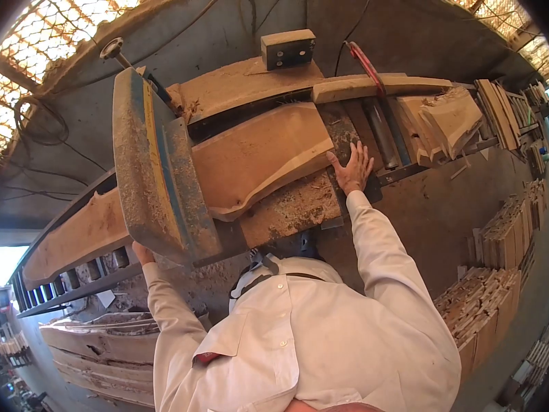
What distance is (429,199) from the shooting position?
1639mm

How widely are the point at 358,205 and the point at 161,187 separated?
480 millimetres

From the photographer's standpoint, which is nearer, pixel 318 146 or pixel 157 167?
pixel 157 167

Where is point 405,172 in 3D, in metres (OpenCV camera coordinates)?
(0.490, -0.130, 0.669)

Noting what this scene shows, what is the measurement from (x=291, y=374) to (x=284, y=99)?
0.674m

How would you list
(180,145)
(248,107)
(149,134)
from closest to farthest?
(149,134), (180,145), (248,107)

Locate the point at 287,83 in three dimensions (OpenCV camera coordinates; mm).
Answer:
(47, -444, 669)

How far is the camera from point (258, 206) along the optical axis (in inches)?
24.92

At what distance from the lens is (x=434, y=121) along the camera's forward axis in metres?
0.542

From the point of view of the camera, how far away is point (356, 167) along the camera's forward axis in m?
0.593

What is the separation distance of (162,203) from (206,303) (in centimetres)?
139.6

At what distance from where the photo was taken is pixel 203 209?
0.470m

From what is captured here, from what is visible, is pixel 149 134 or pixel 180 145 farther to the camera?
pixel 180 145

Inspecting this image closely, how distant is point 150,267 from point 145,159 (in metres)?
0.320

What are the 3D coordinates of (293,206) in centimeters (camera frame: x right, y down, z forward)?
(5.7, 0.2, 64.6)

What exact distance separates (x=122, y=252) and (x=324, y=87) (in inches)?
36.50

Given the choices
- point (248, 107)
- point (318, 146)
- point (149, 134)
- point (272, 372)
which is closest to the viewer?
point (272, 372)

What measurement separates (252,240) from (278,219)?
0.102m

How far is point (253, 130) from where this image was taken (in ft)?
2.003

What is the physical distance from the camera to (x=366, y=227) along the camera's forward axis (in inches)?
18.75

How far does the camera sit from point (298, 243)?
1575 mm

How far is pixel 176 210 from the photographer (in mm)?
443
